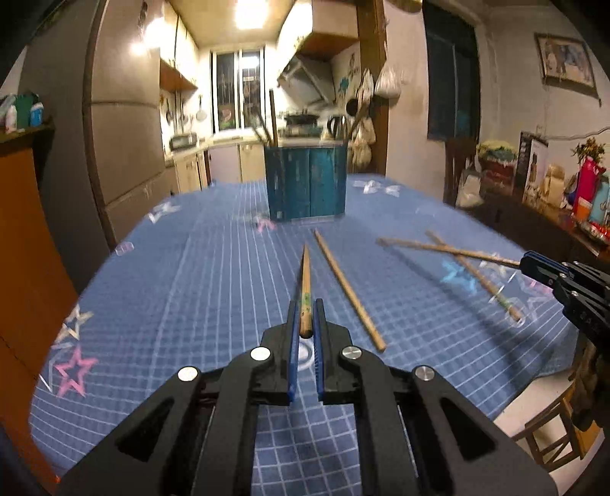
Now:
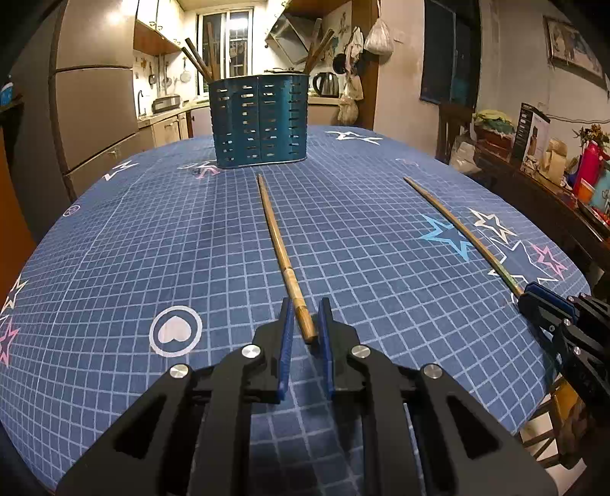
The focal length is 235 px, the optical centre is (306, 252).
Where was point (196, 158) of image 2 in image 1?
[245, 208]
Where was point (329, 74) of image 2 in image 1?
[342, 118]
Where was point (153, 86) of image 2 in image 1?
[170, 123]
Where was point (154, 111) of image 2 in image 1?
[172, 149]
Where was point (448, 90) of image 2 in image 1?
[452, 125]
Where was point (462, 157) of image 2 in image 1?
[469, 190]
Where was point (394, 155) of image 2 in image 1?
[414, 206]
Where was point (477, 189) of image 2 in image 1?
[484, 231]
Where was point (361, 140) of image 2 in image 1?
[384, 194]
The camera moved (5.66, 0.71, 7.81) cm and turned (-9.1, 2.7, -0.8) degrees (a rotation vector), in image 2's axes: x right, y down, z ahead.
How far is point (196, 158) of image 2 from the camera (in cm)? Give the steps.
Same point in image 1: (245, 208)
Lens distortion: too large to triangulate
Estimated depth ≈ 38.7 cm
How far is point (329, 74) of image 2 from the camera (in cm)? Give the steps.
Same point in image 1: (342, 118)
Lens distortion: too large to triangulate
Estimated depth ≈ 131.8 cm
